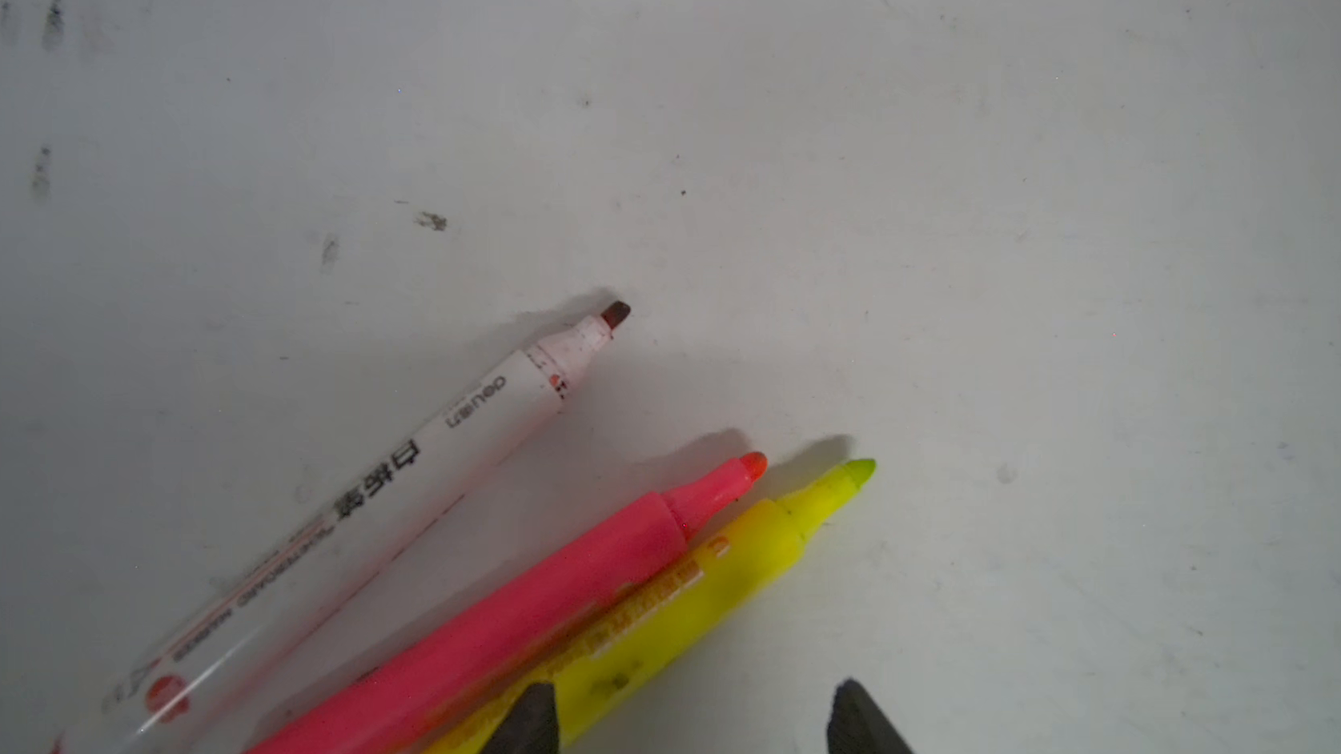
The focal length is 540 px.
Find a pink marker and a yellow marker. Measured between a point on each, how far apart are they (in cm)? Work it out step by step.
Pink marker: at (413, 695), depth: about 10.4 cm
Yellow marker: at (658, 621), depth: about 11.2 cm
Offset in the image plane: about 4.8 cm
Depth offset = 11.2 - 10.4 = 0.8 cm
Straight-line distance = sqrt(offset in the image plane^2 + depth offset^2) = sqrt(4.8^2 + 0.8^2) = 4.9 cm
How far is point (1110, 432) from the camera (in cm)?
14.7
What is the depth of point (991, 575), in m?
0.14
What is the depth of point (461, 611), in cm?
11.8
